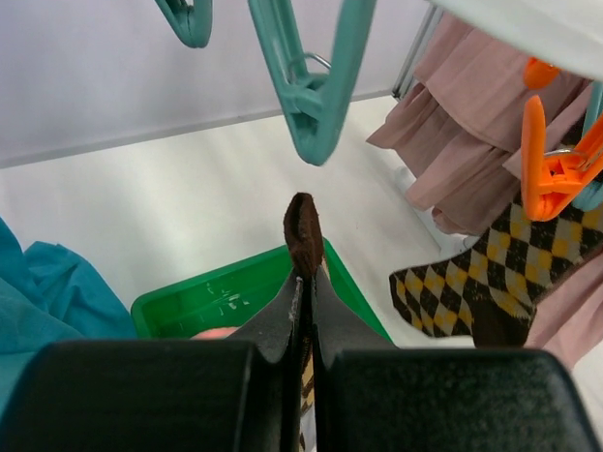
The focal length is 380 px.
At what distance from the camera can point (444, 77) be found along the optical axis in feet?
1.19

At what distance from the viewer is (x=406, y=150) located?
48.1cm

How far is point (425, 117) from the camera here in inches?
17.22

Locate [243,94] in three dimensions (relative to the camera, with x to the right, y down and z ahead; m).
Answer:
(-0.105, -0.237, 0.685)

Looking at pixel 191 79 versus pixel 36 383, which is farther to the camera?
pixel 191 79

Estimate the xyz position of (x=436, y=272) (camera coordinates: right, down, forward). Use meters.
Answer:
(0.154, 0.053, 0.432)

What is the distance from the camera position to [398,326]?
0.51m

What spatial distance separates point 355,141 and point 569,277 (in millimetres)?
485

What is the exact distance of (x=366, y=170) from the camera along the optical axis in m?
0.68

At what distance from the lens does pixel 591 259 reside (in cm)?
28.0

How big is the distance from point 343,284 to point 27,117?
49.4cm

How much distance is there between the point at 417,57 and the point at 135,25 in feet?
1.78

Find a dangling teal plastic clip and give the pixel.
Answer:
[315,101]

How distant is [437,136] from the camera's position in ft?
1.43

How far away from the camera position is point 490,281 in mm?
357

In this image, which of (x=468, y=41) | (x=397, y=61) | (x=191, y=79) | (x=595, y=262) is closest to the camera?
(x=595, y=262)

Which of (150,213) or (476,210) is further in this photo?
(150,213)

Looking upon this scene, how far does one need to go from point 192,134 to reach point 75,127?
0.17 meters
